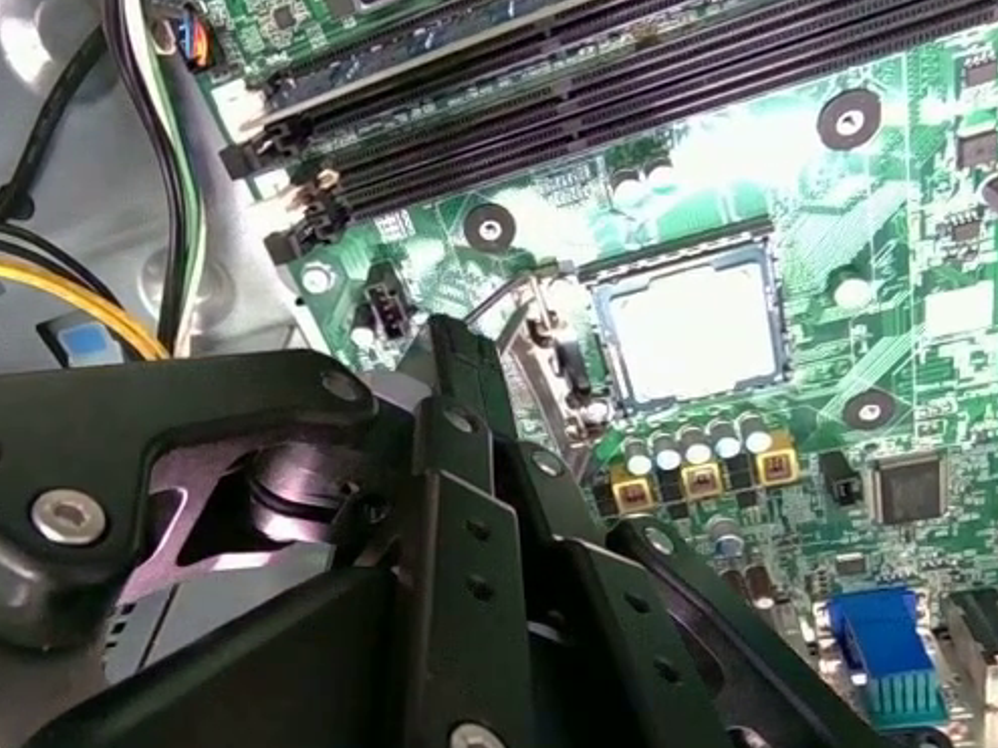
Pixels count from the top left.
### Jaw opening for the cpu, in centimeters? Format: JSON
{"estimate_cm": 3.8}

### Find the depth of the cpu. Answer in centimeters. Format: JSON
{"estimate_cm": 18.7}

